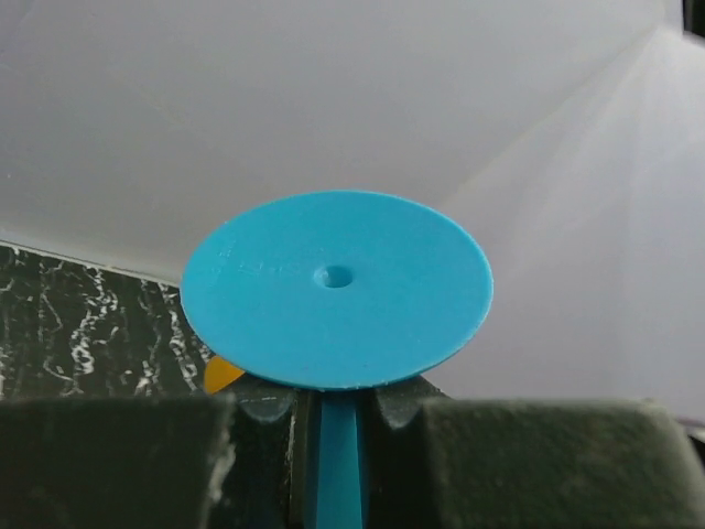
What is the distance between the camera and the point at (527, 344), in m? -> 0.782 metres
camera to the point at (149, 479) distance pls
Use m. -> 0.030 metres
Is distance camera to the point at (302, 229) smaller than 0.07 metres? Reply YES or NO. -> NO
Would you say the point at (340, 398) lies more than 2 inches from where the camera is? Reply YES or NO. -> YES
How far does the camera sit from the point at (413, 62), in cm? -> 70.4 centimetres
